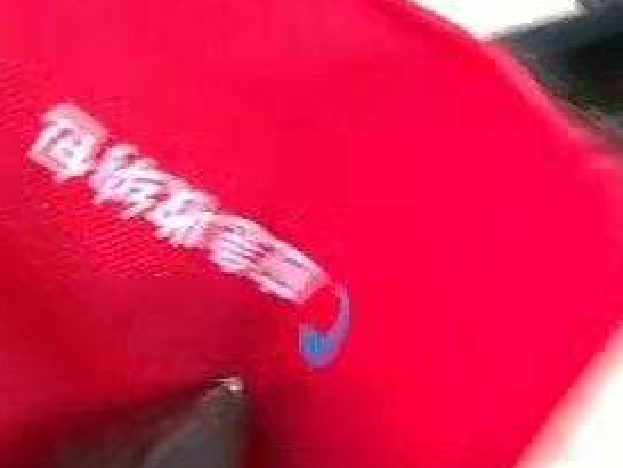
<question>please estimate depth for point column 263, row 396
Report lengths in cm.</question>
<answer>Somewhere near 10.0 cm.</answer>
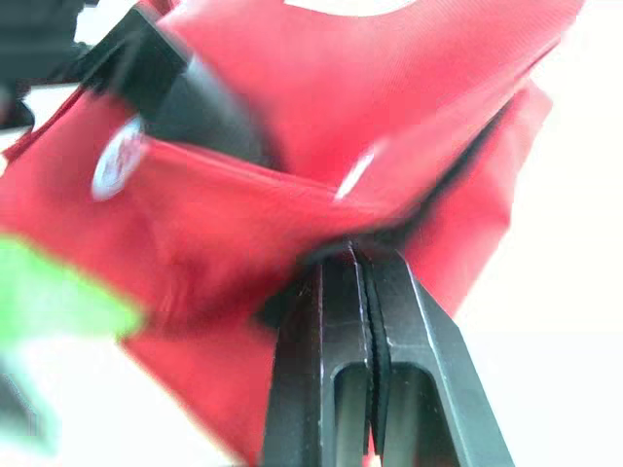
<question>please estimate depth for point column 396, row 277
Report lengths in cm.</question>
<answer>Somewhere near 7.1 cm.</answer>
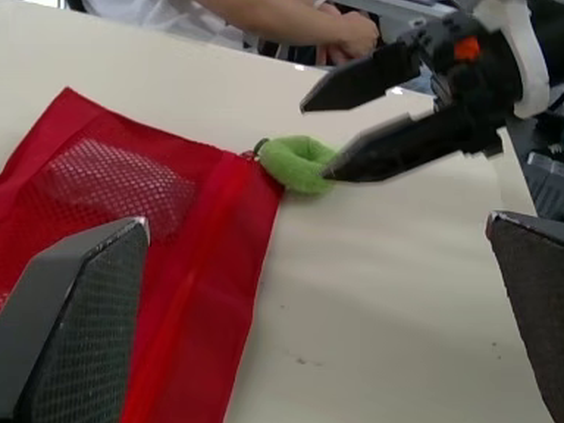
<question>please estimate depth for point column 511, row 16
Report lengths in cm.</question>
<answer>Somewhere near 26.9 cm.</answer>
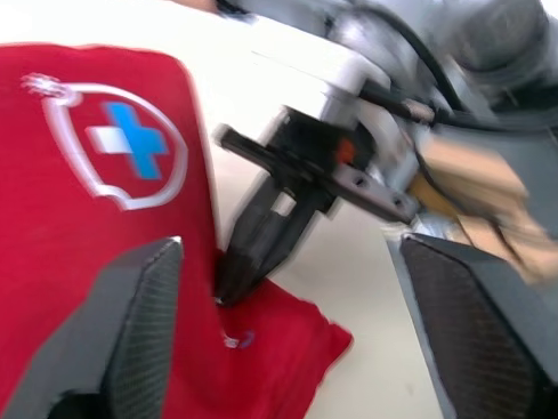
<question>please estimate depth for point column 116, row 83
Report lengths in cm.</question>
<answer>Somewhere near 19.2 cm.</answer>
